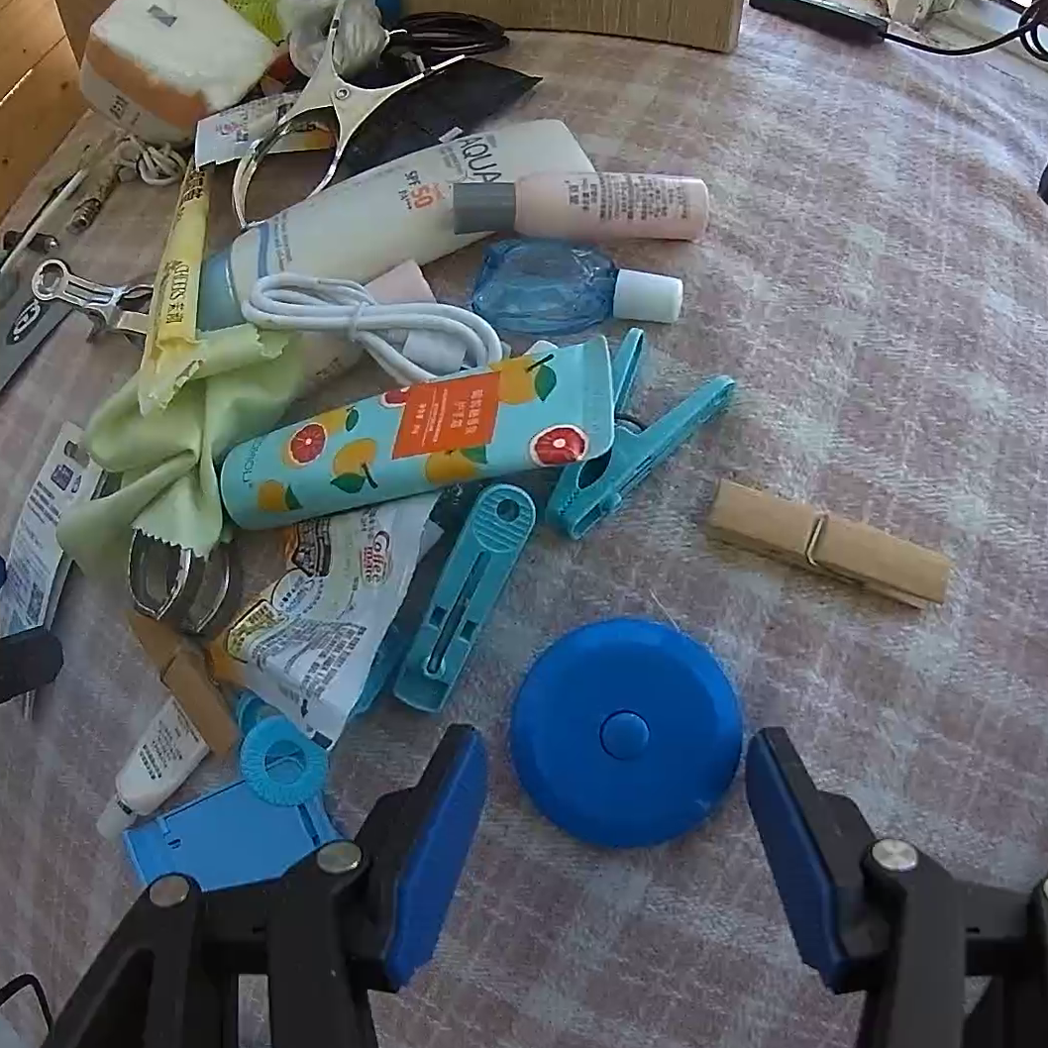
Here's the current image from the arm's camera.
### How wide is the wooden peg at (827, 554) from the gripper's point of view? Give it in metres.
0.014 m

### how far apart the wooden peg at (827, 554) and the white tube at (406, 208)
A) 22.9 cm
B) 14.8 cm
B

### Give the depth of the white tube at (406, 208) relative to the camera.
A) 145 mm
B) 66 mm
A

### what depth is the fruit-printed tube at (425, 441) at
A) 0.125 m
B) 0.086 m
A

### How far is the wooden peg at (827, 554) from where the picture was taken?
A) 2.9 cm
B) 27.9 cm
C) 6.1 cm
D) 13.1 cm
D

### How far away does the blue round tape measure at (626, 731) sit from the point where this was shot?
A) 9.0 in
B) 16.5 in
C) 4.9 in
C

